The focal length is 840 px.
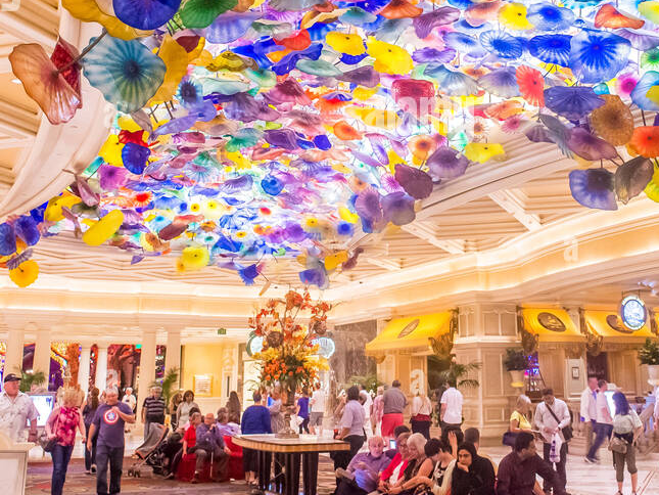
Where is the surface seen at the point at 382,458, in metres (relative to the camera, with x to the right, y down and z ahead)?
(0.49, 1.84, 7.60)

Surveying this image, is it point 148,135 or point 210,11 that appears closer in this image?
point 210,11

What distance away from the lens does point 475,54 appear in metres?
5.83

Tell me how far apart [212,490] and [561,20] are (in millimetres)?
8763

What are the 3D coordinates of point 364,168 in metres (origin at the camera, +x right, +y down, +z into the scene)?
(0.38, -0.84, 8.88)

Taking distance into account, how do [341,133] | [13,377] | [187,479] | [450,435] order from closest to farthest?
[450,435] < [341,133] < [13,377] < [187,479]

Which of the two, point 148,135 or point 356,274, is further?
point 356,274

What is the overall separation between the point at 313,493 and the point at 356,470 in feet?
10.5

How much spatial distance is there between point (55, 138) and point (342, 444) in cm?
490

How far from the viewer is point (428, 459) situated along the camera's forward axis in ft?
21.8

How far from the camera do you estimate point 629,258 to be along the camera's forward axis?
13.0m

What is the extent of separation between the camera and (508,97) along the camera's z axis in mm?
6337

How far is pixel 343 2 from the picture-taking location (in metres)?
5.13

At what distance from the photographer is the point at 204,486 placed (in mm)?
12434

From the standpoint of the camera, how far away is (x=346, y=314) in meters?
25.0

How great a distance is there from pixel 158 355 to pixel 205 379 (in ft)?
7.28

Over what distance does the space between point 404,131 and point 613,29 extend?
270cm

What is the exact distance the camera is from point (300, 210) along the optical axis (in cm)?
1070

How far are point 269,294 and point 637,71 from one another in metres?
17.5

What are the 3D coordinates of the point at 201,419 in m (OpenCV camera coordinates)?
(-1.93, 2.63, 13.63)

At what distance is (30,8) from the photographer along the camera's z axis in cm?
583

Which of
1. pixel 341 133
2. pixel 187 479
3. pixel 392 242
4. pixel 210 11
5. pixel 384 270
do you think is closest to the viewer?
pixel 210 11
